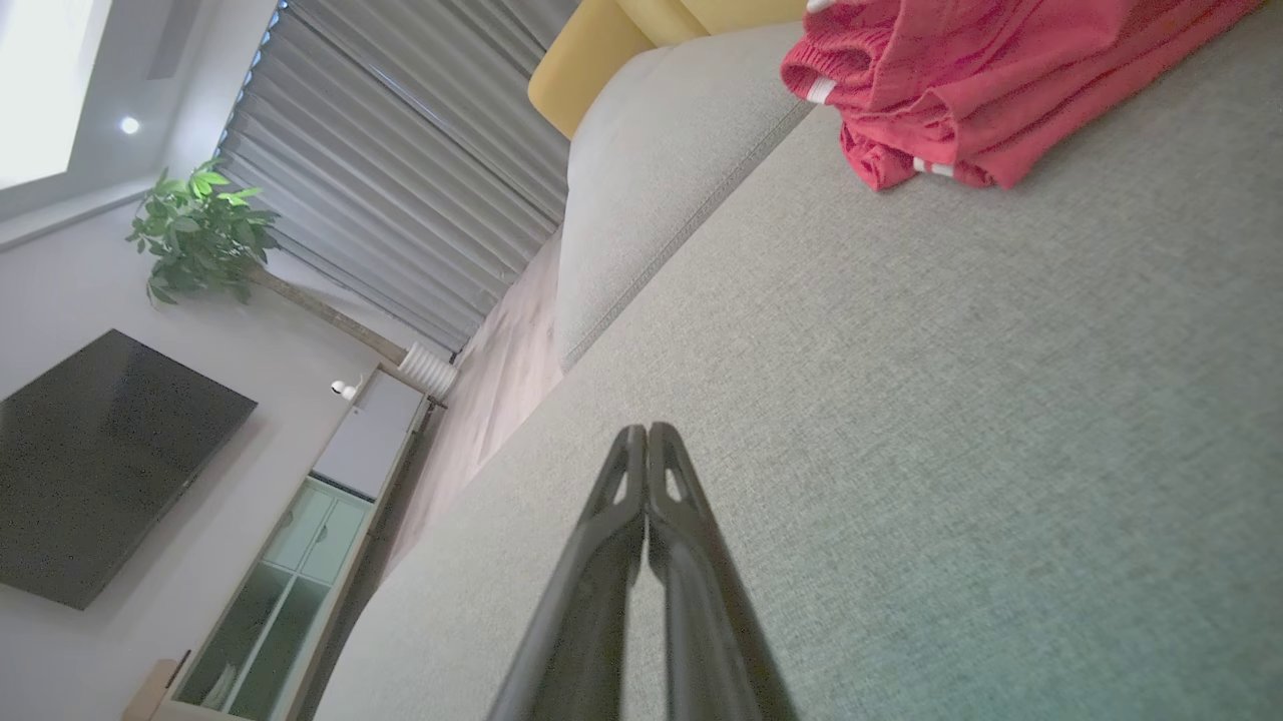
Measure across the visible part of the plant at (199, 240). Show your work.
Real size ≈ 71.6 cm
Edges: (166, 303), (225, 192)
Size in the image = √((225 - 166)² + (303 - 192)²) = 126 px
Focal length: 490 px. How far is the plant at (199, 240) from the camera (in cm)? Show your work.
Distance = focal length · real size / size in the image = 490 · 71.6 / 126 = 278.4 cm
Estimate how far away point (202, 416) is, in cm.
228.4
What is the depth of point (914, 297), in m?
0.18
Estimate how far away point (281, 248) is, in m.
3.55
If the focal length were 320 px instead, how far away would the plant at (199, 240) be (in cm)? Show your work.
Distance = focal length · real size / size in the image = 320 · 71.6 / 126 = 181.8 cm
